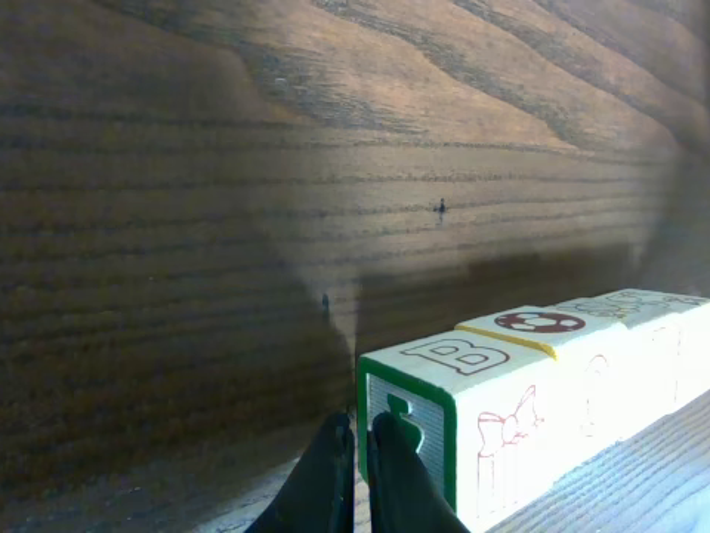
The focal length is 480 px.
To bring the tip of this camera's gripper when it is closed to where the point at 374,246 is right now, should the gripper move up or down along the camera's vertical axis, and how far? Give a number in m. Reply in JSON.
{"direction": "up", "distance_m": 0.038}

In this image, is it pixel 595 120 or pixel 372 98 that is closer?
pixel 372 98

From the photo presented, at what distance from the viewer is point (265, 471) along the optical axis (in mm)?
94

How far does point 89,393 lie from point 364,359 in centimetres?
5.0

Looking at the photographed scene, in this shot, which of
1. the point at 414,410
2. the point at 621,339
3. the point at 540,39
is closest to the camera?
the point at 414,410

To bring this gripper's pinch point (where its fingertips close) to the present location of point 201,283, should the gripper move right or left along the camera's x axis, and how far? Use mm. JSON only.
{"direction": "left", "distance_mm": 27}

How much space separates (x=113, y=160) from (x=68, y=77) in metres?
0.013

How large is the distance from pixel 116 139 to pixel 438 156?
69 millimetres

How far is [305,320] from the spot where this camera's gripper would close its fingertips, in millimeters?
25

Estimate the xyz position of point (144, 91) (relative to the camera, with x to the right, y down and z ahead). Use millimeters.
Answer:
(-33, -28, 76)

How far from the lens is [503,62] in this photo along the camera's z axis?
0.409 ft

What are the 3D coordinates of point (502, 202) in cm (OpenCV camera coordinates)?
(4.0, -1.7, 12.9)

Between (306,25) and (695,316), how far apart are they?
0.128 m

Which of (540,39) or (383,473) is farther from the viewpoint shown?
(540,39)

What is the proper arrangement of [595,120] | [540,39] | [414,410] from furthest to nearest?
[595,120] → [540,39] → [414,410]

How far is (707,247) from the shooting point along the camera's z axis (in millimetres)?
220

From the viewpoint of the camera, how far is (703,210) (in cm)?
21.3

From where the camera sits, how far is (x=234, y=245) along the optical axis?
0.086 metres

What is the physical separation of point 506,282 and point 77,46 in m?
0.110

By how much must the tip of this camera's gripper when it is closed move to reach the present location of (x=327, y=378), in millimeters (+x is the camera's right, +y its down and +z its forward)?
(-6, -11, 6)

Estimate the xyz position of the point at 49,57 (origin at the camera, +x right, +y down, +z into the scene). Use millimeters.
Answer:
(-43, -30, 68)

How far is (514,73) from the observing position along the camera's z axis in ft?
0.418

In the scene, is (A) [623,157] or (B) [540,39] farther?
(A) [623,157]

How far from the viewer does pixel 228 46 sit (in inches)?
3.26

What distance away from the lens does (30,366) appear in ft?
0.229

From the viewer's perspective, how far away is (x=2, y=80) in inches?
2.56
